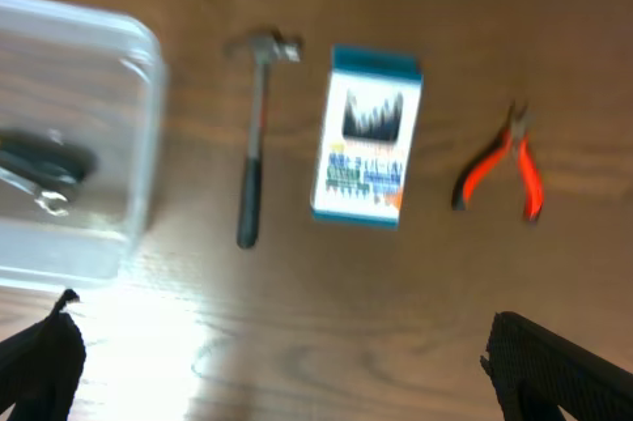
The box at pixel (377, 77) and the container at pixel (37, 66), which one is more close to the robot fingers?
The box.
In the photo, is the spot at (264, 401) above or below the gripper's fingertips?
Below.
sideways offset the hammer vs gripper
Left: 9 mm.
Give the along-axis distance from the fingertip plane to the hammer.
294 mm.
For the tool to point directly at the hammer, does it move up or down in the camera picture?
Up.
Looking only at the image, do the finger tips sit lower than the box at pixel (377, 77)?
Yes.
